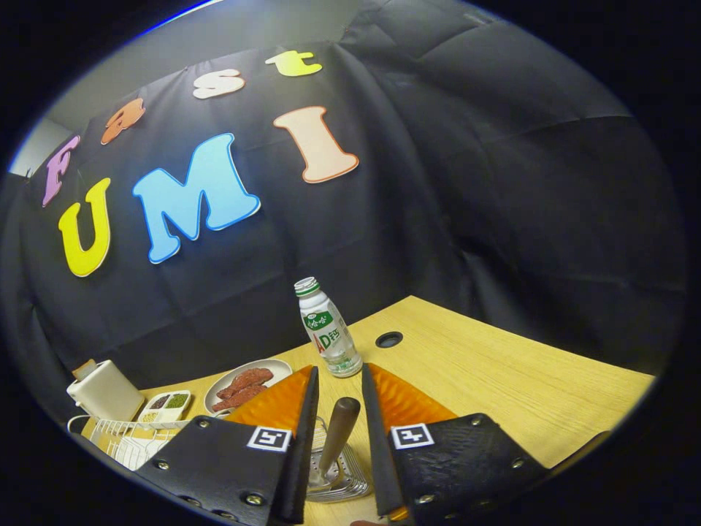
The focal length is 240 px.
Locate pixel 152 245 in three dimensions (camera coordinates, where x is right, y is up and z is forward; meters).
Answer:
(-0.516, 0.059, 0.469)

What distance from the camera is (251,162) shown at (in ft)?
1.72

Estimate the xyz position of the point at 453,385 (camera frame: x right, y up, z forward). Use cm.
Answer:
(13.8, -18.1, 25.4)

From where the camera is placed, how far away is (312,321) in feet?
1.08

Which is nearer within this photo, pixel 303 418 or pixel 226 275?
pixel 303 418

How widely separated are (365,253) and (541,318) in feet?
1.72

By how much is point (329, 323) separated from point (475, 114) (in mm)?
605

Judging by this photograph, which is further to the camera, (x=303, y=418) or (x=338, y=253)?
(x=338, y=253)

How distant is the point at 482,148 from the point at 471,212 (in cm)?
19.9

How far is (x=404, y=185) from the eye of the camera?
62.8 cm

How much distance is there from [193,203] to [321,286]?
0.41 metres

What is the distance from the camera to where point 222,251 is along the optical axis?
52.2 cm

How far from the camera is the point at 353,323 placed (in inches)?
23.94

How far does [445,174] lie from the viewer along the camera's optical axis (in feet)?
1.89

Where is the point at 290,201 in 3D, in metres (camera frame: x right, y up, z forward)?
(-0.144, 0.172, 0.556)

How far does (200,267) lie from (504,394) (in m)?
0.66

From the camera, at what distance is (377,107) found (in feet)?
1.92

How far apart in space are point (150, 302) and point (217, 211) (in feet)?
1.12

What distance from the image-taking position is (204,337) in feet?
1.68

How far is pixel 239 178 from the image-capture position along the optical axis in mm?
520
